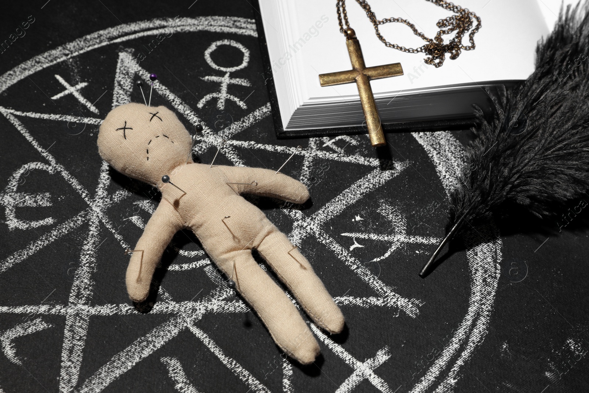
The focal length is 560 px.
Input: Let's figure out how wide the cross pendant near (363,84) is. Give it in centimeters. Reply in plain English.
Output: The real width of the cross pendant near (363,84) is roughly 4.3 cm.
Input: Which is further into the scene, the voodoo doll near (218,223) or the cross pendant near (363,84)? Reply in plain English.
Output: Out of the voodoo doll near (218,223) and the cross pendant near (363,84), the one further from the camera is the cross pendant.
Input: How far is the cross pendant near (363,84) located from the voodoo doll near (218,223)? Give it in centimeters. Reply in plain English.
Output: Measured point to point, the cross pendant near (363,84) and the voodoo doll near (218,223) are 10.8 cm apart.
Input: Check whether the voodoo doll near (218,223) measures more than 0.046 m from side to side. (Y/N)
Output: Y.
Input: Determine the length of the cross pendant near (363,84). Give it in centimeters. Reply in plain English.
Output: The estimate for the length of the cross pendant near (363,84) is 6.4 cm.
